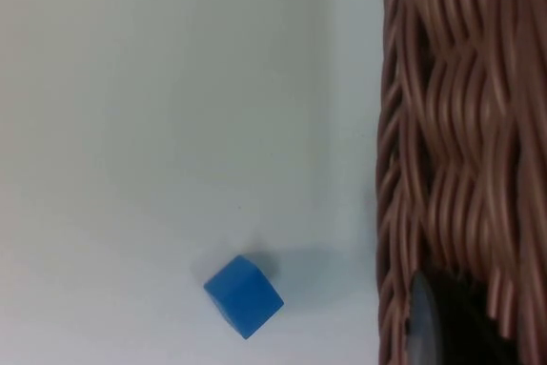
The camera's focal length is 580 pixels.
The distance between the lens and the big blue block is thirteen inches.
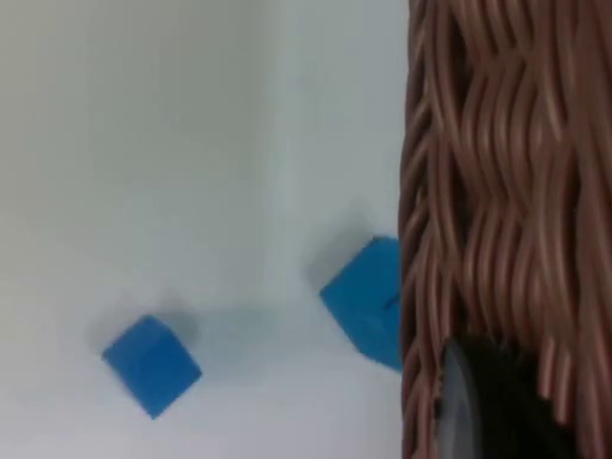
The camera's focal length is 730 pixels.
The distance between the lens and the big blue block at 361,297 is fifteen inches.
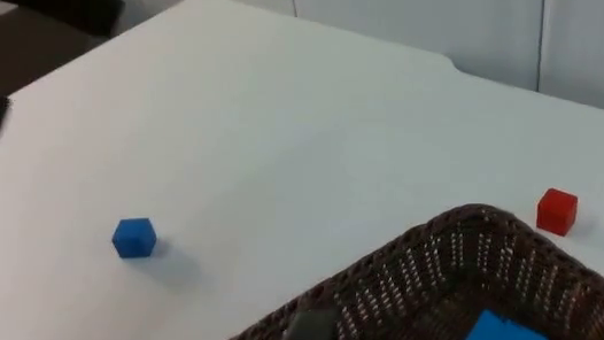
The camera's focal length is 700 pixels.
The distance between the lens and the small red block at 557,206 is twenty-six inches.
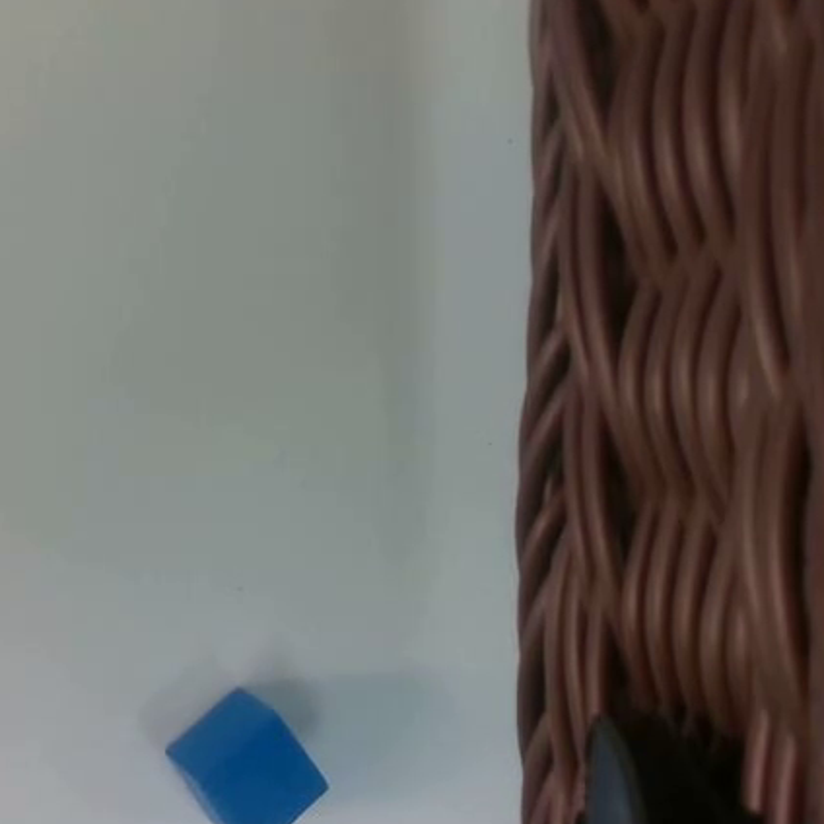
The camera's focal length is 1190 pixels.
The distance between the lens and the small blue block is thirteen inches.
